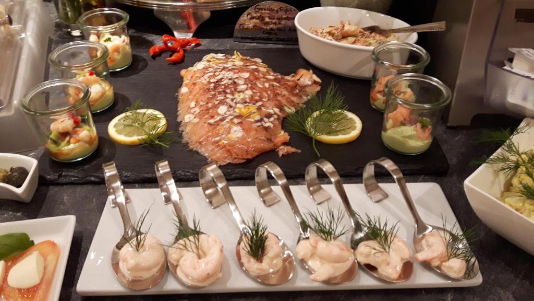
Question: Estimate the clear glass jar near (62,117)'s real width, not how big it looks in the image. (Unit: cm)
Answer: 5.8

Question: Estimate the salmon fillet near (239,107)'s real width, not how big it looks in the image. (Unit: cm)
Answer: 16.0

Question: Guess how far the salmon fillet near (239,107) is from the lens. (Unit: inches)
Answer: 27.1

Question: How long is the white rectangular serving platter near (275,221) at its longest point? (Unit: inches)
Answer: 13.0

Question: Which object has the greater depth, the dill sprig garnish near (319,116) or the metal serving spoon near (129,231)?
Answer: dill sprig garnish

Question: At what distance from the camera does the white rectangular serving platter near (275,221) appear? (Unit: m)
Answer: 0.577

